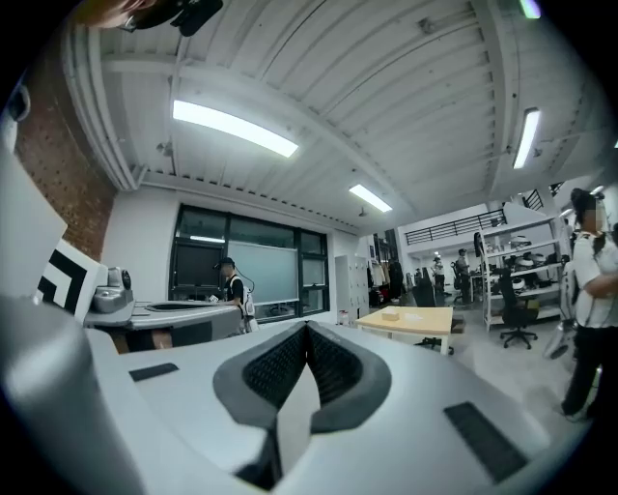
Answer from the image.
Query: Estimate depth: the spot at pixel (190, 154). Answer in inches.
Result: 56.1 in
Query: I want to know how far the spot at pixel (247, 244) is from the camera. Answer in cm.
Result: 278.6 cm
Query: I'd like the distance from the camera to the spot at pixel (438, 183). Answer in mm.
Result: 2001 mm
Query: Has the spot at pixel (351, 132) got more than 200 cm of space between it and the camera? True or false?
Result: False
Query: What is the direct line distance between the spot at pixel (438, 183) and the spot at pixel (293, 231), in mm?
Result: 3256 mm
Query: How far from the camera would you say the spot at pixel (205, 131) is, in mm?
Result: 1176 mm
